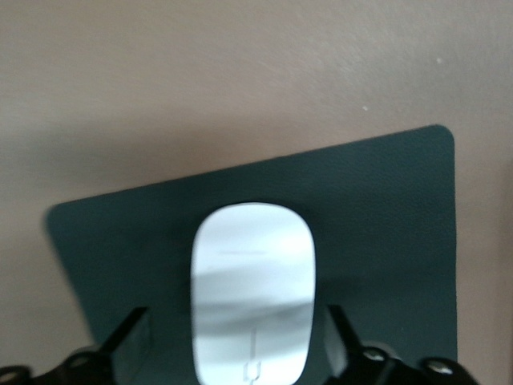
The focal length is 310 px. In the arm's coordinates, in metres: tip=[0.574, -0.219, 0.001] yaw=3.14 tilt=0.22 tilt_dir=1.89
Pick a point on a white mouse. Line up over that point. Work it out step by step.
White mouse: at (252, 289)
Spot straight below the gripper: (239, 313)
Gap right in the picture ≈ 0.007 m
Gap up in the picture ≈ 0.021 m
Picture right, in the arm's axes = (cos(yaw), sin(yaw)) = (cos(3.14), sin(3.14)) = (-1.000, 0.002)
Picture up, in the arm's axes = (-sin(yaw), cos(yaw)) = (-0.002, -1.000)
Move = gap right × picture right + gap up × picture up = 0.007 × (-1.000, 0.002) + 0.021 × (-0.002, -1.000) = (-0.007, -0.021) m
Target = tip + move = (0.574, -0.219) + (-0.007, -0.021) = (0.567, -0.240) m
Length of the move = √((-0.007)² + (-0.021)²) = 0.022 m
Lined up before moving (within 0.02 m)? 0.022 ≥ 0.02, so no
